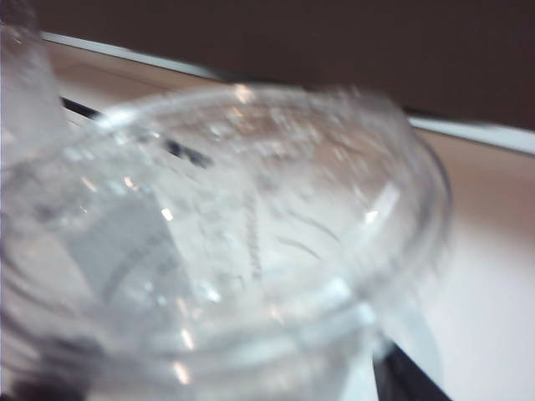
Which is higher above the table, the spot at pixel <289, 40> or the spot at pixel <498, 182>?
spot at pixel <289, 40>

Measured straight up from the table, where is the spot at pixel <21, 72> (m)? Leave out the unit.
0.095

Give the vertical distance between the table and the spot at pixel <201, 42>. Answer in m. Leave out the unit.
0.046

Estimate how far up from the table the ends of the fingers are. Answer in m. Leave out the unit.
0.062

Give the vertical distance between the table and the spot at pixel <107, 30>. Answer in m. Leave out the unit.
0.042

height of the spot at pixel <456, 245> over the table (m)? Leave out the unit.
0.000

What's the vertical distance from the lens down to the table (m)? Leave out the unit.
0.147

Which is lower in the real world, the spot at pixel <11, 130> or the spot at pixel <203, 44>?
spot at pixel <203, 44>

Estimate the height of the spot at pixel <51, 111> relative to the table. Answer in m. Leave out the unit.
0.068

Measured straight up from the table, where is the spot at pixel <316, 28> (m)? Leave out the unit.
0.074

